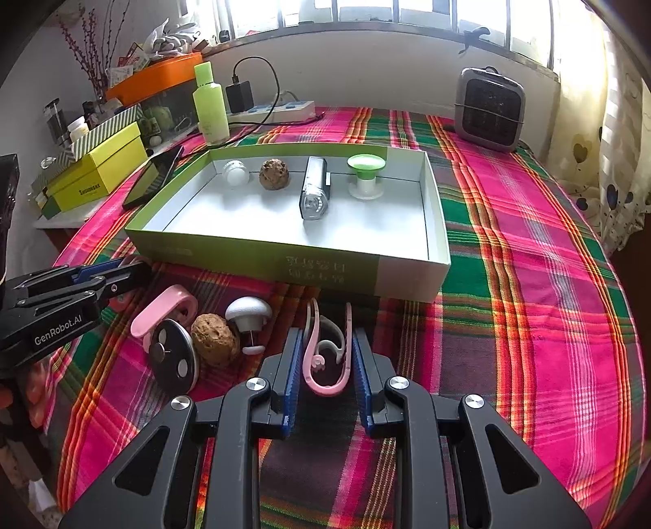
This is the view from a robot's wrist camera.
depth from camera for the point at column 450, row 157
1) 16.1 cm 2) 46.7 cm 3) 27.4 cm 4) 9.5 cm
3
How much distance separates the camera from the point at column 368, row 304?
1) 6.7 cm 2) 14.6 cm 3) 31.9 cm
2
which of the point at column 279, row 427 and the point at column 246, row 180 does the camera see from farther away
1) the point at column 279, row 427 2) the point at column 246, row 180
2
